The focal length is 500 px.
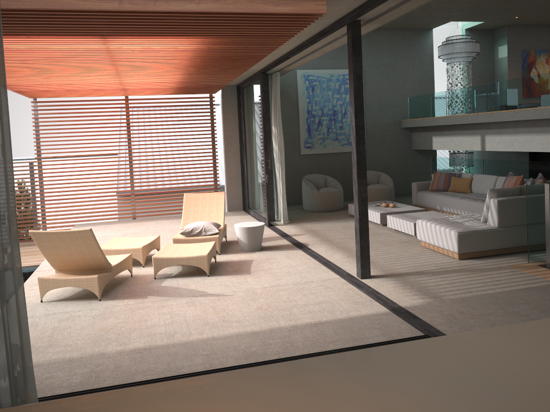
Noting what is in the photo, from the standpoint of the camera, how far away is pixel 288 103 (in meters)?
11.9

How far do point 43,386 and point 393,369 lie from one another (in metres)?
2.97

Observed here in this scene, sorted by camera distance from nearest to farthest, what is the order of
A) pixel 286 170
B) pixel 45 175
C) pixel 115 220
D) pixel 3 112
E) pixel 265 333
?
pixel 3 112 < pixel 265 333 < pixel 286 170 < pixel 115 220 < pixel 45 175

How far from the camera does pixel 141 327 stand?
4.74 m

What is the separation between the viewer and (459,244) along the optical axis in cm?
636

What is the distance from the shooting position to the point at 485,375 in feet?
5.29

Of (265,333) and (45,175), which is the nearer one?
(265,333)

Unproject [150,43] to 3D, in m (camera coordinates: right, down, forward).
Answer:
(-1.37, -1.77, 5.35)

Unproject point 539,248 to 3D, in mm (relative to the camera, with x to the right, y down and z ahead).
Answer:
(3242, 515, 6187)

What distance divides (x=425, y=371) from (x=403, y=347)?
0.62 ft

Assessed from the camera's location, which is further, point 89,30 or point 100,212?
point 100,212

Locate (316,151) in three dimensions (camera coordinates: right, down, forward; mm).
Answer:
(1022, -1335, 12213)

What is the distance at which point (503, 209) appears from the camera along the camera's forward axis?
255 inches

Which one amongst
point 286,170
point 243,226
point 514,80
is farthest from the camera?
point 286,170

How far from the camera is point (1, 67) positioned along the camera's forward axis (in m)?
2.92

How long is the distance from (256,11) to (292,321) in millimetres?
2794

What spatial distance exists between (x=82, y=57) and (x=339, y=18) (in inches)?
124

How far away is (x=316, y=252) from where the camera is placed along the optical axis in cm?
722

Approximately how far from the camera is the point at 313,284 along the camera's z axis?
5803 mm

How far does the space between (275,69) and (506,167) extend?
5224mm

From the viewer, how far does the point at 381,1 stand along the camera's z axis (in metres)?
4.55

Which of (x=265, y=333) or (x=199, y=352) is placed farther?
(x=265, y=333)

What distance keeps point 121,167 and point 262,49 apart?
403 inches
